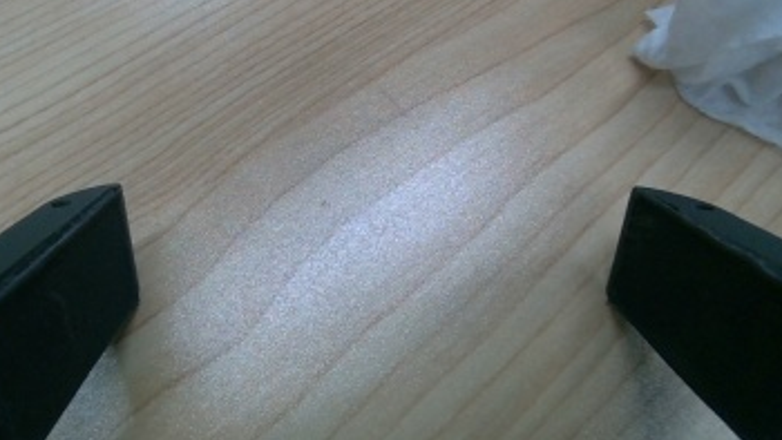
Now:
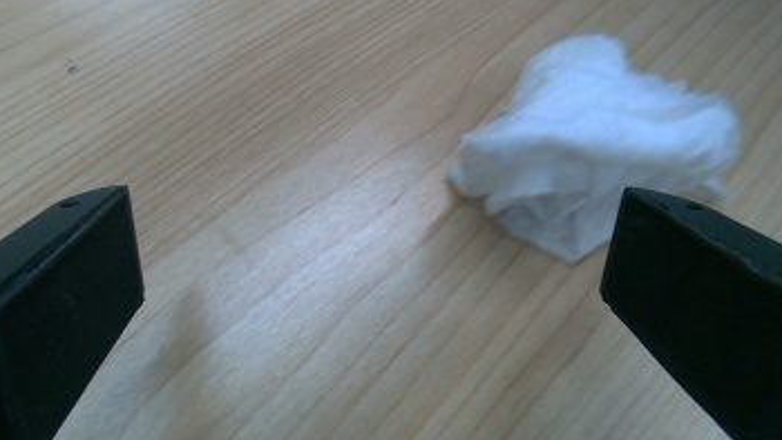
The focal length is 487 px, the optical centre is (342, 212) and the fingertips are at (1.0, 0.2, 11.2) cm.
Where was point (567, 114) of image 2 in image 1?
out of view
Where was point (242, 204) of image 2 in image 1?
[404, 66]
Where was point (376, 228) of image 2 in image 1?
[553, 101]
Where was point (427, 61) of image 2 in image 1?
out of view
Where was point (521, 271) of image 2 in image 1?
[723, 156]
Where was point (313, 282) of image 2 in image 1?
[487, 149]
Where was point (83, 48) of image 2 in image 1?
out of view
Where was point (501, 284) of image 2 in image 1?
[700, 168]
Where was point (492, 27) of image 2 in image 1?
out of view
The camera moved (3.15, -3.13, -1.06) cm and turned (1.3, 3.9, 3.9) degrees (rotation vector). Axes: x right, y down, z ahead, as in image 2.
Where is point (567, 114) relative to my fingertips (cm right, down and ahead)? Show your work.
Match in image 1: out of view, so can't triangulate
Depth by eye ≈ 9.9 cm
Right of the camera = (x − centre x) × depth / focal length = (567 − 342) × 9.9 / 487 = 4.6 cm
Down from the camera = (y − centre y) × depth / focal length = (114 − 212) × 9.9 / 487 = -2.0 cm
From the fingertips = (right, down, depth) − fingertips = (4.6, -2.0, 9.9) − (1.0, 0.2, 11.2) = (3.6, -2.2, -1.3) cm
Between the fingers? no
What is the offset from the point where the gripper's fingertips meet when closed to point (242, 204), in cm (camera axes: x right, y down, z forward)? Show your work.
Match in image 1: (404, 66)
Lens distortion: small
With the camera's turn undone = (404, 66) rotated by (-1.3, -3.9, -3.9) degrees = (361, 76)
Parallax in y = 76 − 204 = -128 px
Pixels from centre = 76 − 212 = -136 px
Depth = (focal length × move down − pixels from centre × move ahead) / parallax = (487 × (-3.13) − (-136) × (-1.06)) / (-128) = (-1524.31 − 144.16) / (-128) = -1668.47 / (-128) = 13.0 cm
Right of the camera = (x − centre x) × depth / focal length = (242 − 342) × 13.0 / 487 = -2.7 cm
Down from the camera = (y − centre y) × depth / focal length = (204 − 212) × 13.0 / 487 = -0.2 cm
From the fingertips = (right, down, depth) − fingertips = (-2.7, -0.2, 13.0) − (1.0, 0.2, 11.2) = (-3.7, -0.4, 1.8) cm
Between the fingers? no
